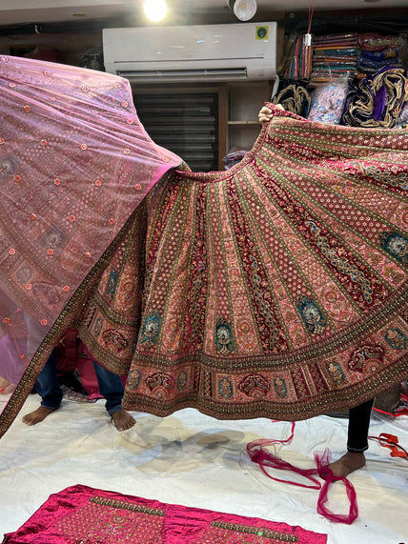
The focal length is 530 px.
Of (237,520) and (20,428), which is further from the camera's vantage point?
(20,428)

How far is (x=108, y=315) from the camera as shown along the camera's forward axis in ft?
6.58

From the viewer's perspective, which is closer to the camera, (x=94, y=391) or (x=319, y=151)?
(x=319, y=151)

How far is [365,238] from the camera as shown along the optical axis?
1728 millimetres

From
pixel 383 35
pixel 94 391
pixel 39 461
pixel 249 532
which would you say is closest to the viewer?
pixel 249 532

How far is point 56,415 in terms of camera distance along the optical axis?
2560mm

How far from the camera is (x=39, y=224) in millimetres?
1927

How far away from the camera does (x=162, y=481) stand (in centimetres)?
203

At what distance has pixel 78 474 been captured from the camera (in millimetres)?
2063

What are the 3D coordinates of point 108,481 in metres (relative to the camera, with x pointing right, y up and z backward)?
(-0.37, -0.80, -2.02)

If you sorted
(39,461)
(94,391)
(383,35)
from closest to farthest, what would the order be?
(39,461), (94,391), (383,35)

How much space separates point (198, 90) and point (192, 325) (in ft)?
8.44

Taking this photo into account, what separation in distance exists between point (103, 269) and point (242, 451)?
985 millimetres

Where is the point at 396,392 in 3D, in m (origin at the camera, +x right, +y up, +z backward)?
(0.97, -0.61, -2.64)

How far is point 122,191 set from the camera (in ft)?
6.38

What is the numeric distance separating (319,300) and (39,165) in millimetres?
1122

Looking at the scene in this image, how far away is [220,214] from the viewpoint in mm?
1914

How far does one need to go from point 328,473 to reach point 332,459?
0.15 m

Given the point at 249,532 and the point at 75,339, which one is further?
the point at 75,339

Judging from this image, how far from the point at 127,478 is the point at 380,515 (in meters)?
0.94

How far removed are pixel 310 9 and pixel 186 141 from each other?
4.17ft

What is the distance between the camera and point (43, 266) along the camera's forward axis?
6.32 feet

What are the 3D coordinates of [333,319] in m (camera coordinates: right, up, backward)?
(0.43, -0.16, -1.76)
